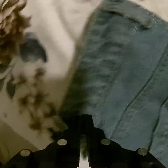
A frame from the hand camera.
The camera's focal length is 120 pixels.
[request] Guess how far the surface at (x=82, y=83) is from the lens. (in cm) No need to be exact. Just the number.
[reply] 13
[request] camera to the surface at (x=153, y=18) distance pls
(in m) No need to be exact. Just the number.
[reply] 0.11
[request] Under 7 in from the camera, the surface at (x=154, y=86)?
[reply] Yep
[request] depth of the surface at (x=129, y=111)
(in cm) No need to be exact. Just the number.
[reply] 14
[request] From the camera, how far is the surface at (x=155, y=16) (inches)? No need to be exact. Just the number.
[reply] 4
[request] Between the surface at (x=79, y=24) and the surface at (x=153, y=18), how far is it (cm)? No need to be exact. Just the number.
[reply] 9
